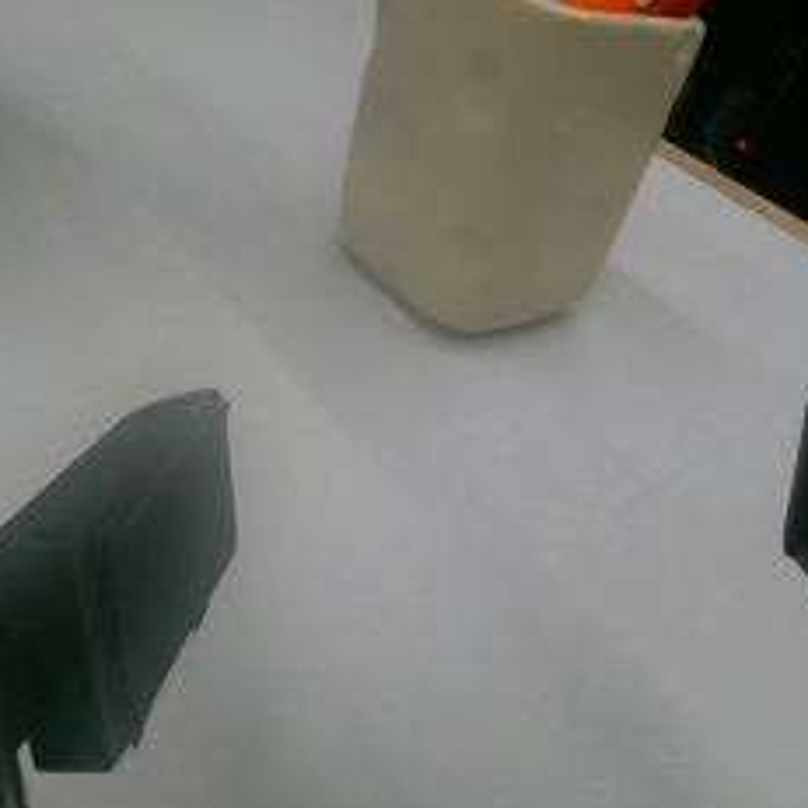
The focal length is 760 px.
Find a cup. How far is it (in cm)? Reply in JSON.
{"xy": [505, 152], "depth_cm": 21.5}
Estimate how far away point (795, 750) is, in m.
0.172
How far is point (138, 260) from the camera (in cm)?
24.9
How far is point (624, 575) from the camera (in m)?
0.200
